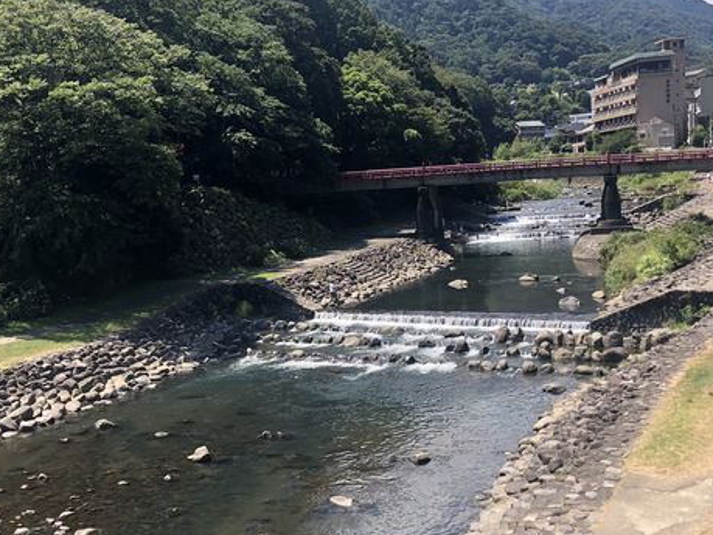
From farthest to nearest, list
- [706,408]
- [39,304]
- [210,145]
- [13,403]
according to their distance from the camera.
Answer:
[210,145], [39,304], [13,403], [706,408]

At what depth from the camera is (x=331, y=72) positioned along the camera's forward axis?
216ft

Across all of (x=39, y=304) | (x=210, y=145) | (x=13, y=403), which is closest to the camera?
(x=13, y=403)

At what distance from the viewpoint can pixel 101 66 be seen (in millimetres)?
34762

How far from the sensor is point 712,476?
538 inches

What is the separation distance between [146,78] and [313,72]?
29.8 meters

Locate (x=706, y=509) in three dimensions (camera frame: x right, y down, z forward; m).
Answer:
(5.76, 3.98, 12.46)

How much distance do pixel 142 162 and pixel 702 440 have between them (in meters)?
27.3

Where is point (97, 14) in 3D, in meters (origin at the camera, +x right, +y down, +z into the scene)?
(-11.76, -11.43, 35.34)

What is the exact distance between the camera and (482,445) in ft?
64.2

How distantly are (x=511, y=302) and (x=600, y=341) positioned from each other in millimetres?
11071

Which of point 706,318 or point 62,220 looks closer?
point 706,318

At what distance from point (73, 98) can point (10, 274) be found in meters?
7.96

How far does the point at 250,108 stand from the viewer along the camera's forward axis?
51058 mm

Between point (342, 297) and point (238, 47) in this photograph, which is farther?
point (238, 47)

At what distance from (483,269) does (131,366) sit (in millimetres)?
27120

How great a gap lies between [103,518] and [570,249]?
146ft

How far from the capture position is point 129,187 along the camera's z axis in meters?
35.8

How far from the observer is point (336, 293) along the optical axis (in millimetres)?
40624

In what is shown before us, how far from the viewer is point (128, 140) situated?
34112 millimetres

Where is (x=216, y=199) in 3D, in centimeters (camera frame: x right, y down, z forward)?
(-847, -408, 4683)

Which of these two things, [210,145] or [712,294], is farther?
[210,145]

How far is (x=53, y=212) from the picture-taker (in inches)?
1266
